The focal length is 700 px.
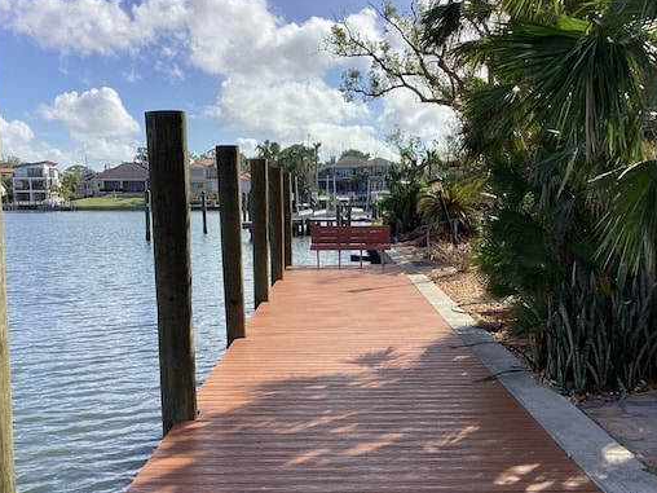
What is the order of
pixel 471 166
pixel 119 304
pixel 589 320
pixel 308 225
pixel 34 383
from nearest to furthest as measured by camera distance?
pixel 589 320 → pixel 34 383 → pixel 471 166 → pixel 119 304 → pixel 308 225

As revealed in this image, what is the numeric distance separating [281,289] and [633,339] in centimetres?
776

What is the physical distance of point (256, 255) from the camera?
10241mm

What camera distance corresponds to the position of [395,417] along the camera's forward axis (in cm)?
511

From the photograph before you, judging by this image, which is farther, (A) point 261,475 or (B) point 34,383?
(B) point 34,383

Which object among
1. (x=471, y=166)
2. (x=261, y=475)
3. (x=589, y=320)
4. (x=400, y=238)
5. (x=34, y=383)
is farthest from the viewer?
(x=400, y=238)

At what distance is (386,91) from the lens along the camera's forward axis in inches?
1108

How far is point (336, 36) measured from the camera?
27729 millimetres

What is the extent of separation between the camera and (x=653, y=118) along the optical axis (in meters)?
4.69

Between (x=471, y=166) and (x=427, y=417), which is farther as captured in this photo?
(x=471, y=166)

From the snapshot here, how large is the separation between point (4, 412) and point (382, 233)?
1341 centimetres

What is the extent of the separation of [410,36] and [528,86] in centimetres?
2358

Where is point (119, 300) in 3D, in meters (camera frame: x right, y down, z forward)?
(-4.66, 1.21, 15.61)

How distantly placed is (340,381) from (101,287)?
13.6 metres

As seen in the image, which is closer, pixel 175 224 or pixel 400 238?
pixel 175 224

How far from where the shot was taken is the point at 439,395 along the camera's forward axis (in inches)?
224

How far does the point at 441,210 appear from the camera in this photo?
19273mm

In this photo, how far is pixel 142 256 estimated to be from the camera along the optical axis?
2995 centimetres

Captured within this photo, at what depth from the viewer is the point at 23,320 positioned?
13.0 m

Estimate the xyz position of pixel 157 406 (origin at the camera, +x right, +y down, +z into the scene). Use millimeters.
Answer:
(-1791, 1677, 7289)

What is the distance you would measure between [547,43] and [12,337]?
1005 cm

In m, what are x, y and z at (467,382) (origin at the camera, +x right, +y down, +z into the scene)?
(1.22, 1.19, 6.09)

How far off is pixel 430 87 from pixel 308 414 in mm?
23872
